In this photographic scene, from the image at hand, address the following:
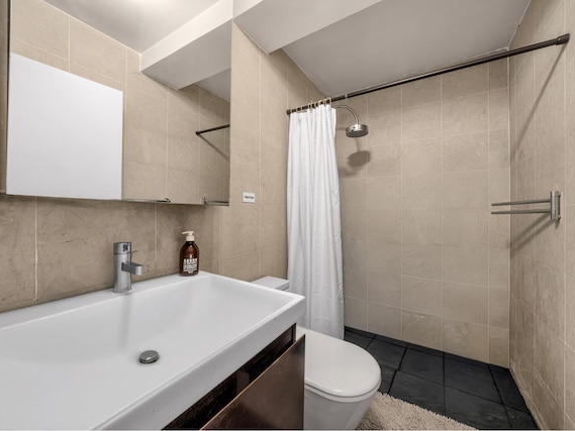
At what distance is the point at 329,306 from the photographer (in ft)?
4.86

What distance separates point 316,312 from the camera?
1522 mm

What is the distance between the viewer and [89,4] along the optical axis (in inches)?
27.8

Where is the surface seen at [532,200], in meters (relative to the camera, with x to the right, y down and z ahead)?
(1.20, -0.07, 1.08)

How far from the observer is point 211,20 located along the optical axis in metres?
1.04

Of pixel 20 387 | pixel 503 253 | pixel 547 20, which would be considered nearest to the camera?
pixel 20 387

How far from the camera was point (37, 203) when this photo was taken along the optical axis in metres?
0.66

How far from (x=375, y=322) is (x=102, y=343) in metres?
1.81

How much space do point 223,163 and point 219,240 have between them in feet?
1.23

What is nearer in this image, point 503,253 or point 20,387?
point 20,387

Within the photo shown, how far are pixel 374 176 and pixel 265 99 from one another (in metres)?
1.04

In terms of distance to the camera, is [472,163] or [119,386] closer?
[119,386]

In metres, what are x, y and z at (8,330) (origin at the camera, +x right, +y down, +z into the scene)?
(-0.58, 0.24, 0.51)

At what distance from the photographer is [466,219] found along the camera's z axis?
154 cm

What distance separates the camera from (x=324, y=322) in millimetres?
1490

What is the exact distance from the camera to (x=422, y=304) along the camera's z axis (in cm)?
168

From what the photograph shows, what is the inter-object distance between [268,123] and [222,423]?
138 cm

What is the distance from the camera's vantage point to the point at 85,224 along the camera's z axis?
73cm

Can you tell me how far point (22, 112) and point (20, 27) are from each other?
0.21m

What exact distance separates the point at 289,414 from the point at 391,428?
77 centimetres

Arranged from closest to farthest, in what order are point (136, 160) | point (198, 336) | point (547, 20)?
point (198, 336) → point (136, 160) → point (547, 20)

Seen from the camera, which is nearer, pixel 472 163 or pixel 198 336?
pixel 198 336

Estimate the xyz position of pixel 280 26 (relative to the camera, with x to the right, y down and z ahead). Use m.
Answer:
(-0.03, -1.01, 1.23)
